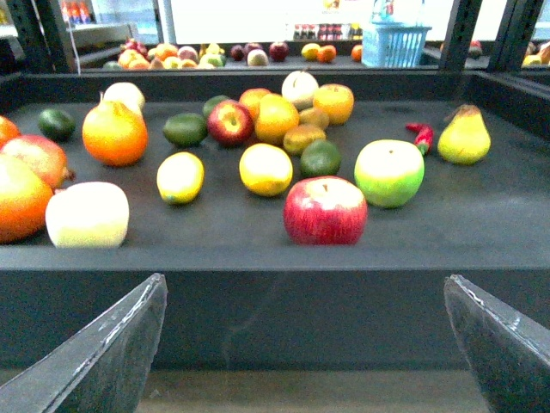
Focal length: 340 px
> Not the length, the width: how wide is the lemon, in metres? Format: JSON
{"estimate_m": 0.06}
